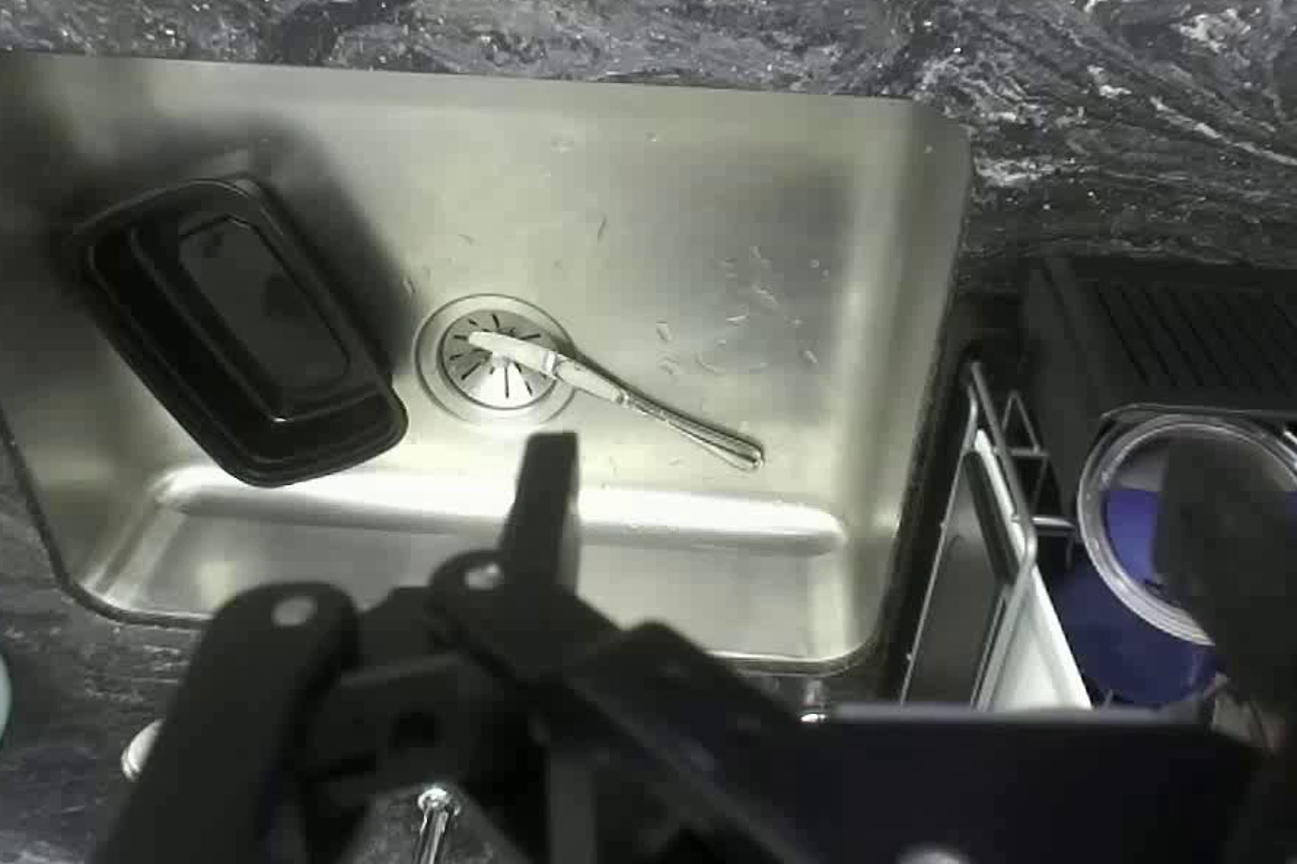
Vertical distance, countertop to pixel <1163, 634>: 18 cm
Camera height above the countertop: 46 cm
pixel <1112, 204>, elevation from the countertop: 0 cm
